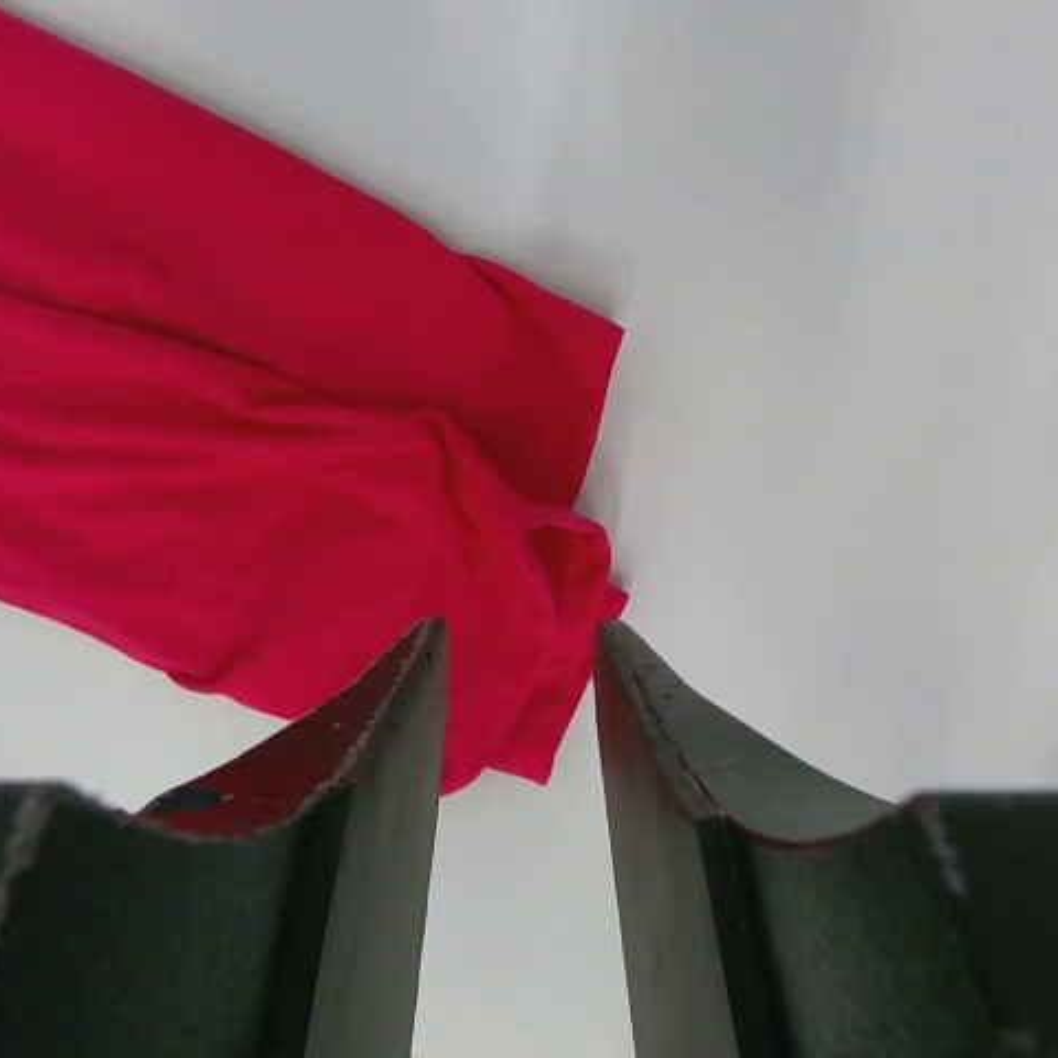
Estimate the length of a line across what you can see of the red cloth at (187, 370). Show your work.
Actual size: about 17.2 cm
Endpoints: (78, 627), (281, 151)
Apparent size = sqrt((281 - 78)^2 + (627 - 151)^2) = 517 px
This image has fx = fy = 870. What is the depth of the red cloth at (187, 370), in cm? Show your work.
Depth = focal length * actual size / apparent size = 870 * 17.2 / 517 = 28.9 cm
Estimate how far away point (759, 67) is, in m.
0.25
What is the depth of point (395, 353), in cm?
26.7
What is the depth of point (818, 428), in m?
0.28
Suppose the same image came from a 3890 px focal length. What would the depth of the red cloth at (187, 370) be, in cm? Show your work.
Depth = focal length * actual size / apparent size = 3890 * 17.2 / 517 = 129.4 cm
